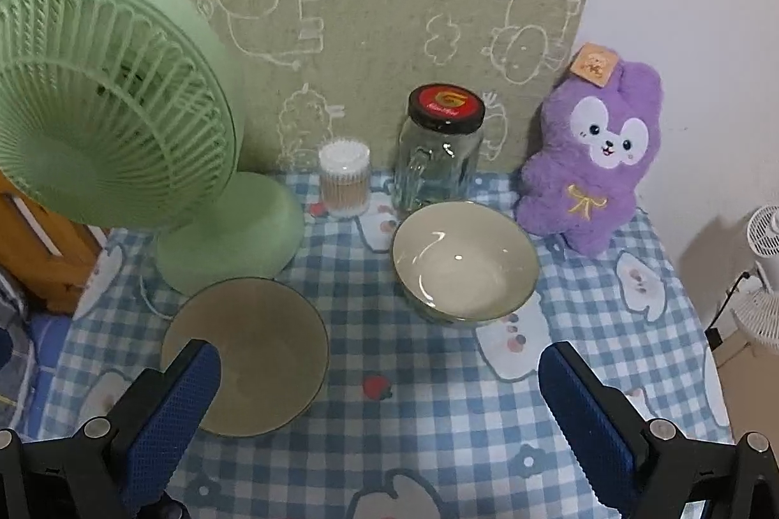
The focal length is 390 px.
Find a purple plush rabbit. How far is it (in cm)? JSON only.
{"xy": [600, 134], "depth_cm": 33.9}
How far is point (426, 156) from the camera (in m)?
0.350
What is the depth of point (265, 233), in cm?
39.1
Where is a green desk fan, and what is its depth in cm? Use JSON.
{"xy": [103, 94], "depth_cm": 14.5}
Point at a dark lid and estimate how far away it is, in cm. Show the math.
Location: (444, 108)
Opposite edges: (408, 102), (484, 115)
Apparent span = sqrt((484 - 408)^2 + (115 - 102)^2) = 77 px
Physical span: about 6.9 cm
Distance = focal length * physical span / apparent span = 390 * 6.9 / 77 = 34.9 cm
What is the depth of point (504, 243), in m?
0.346
